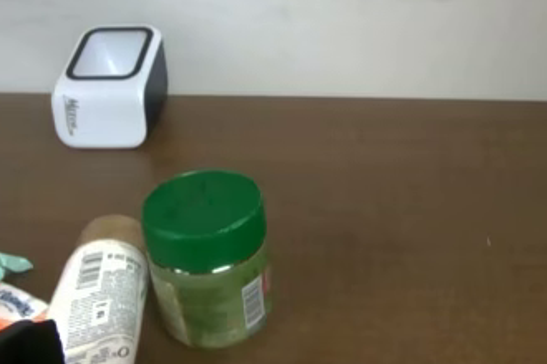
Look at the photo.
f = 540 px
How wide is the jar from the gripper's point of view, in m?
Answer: About 0.061 meters.
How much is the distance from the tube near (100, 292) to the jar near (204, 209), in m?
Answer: About 0.072 meters.
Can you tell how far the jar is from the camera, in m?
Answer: About 0.286 meters.
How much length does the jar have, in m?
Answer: About 0.099 meters.
